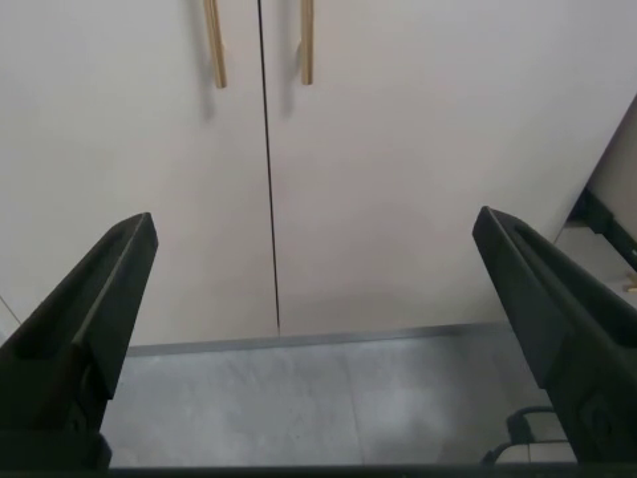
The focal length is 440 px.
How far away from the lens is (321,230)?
58.7cm

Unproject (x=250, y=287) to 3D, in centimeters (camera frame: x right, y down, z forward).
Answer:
(-10.5, 7.3, 65.2)

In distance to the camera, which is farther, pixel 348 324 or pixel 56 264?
pixel 348 324

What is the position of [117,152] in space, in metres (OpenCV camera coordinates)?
(-0.220, -0.095, 0.460)

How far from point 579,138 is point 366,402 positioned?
541 millimetres

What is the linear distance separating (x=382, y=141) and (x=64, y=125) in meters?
0.343

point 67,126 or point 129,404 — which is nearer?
point 67,126

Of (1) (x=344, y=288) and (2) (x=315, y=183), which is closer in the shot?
(2) (x=315, y=183)

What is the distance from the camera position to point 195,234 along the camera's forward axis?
561 mm

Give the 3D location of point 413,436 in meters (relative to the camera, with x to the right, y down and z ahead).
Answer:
(0.163, 0.341, 0.760)

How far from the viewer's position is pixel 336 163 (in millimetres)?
515

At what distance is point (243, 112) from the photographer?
1.485 ft

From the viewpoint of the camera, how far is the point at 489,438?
76.0 cm

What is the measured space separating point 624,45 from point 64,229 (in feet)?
2.159

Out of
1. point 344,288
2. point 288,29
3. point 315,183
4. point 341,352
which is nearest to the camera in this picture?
point 288,29

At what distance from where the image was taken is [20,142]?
434 mm

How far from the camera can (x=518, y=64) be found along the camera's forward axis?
18.15 inches

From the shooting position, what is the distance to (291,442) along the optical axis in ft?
2.428

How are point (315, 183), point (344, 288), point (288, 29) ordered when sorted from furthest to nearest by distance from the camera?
1. point (344, 288)
2. point (315, 183)
3. point (288, 29)

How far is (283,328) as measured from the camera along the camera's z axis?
0.738 metres

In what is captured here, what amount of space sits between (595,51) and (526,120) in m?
0.087

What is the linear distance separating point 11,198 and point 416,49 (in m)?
0.476
